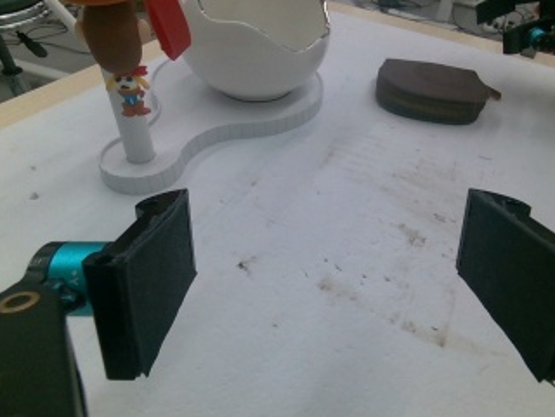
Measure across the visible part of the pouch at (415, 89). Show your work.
True span ≈ 10.3 cm
Edge pixels: (377, 83), (485, 101)
Span in pixels = sqrt((485 - 377)^2 + (101 - 83)^2) = 109 px
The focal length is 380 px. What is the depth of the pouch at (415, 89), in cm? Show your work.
Distance from the camera = focal length * true span / span in pixels = 380 * 10.3 / 109 = 35.9 cm
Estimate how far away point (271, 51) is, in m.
0.286
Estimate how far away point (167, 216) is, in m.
0.088
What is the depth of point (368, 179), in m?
0.295
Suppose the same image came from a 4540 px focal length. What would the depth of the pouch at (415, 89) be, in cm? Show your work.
Distance from the camera = focal length * true span / span in pixels = 4540 * 10.3 / 109 = 429.0 cm
